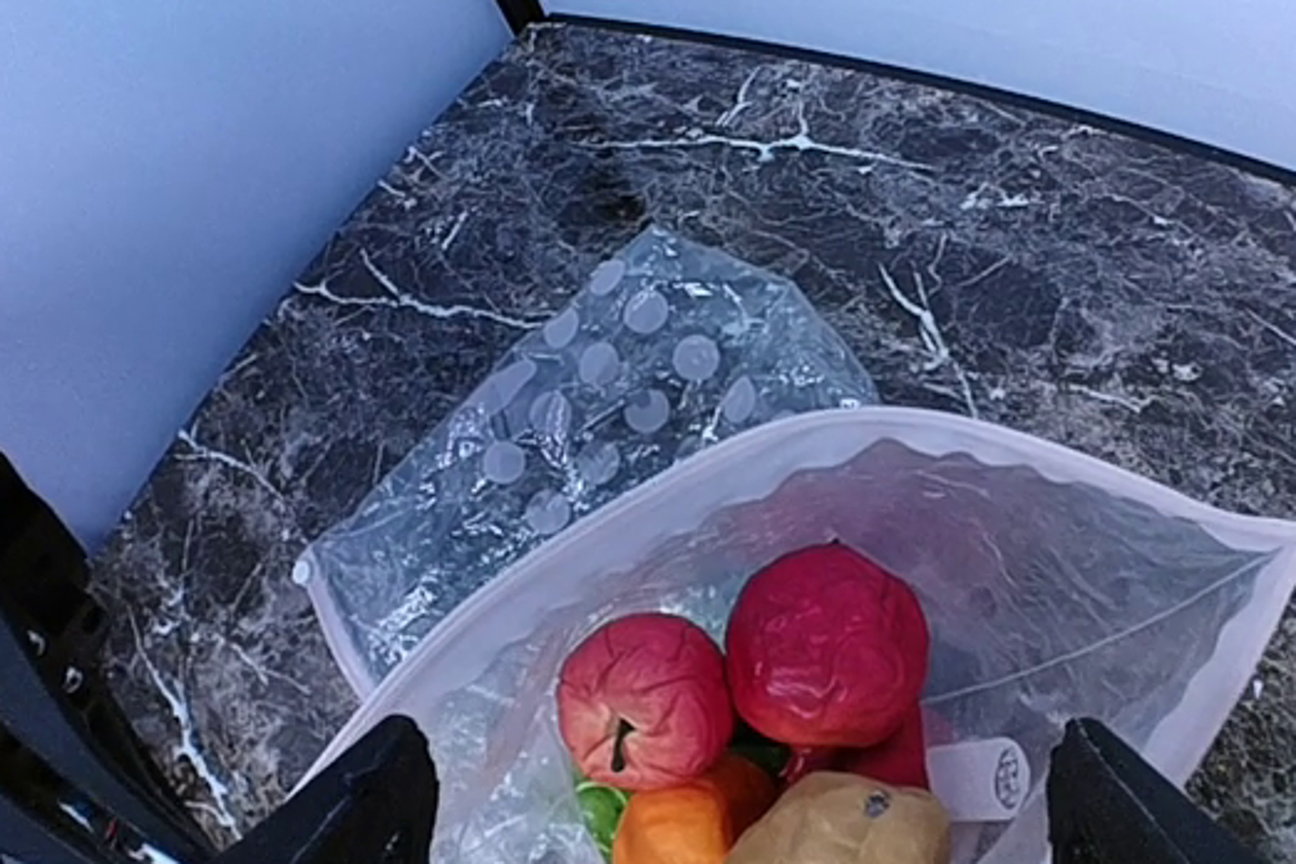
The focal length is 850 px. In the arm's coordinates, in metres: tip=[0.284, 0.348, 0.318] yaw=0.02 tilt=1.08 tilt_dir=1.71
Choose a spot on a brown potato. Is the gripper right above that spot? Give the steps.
Brown potato: pixel (847, 860)
Going straight down, the gripper lands at: (861, 826)
Offset right in the picture ≈ -0.004 m
Offset up in the picture ≈ -0.010 m
Picture right, in the arm's axes = (cos(yaw), sin(yaw)) = (cos(0.02), sin(0.02)) = (1.000, 0.020)
Picture up, in the arm's axes = (-sin(yaw), cos(yaw)) = (-0.020, 1.000)
Move = offset right × picture right + offset up × picture up = -0.004 × (1.000, 0.020) + (-0.010) × (-0.020, 1.000) = (-0.004, -0.010) m
New position = tip + move = (0.284, 0.348) + (-0.004, -0.010) = (0.280, 0.338) m
Distance to move = √((-0.004)² + (-0.010)²) = 0.011 m
Lined up (within 0.02 m)? 0.011 < 0.02, so yes
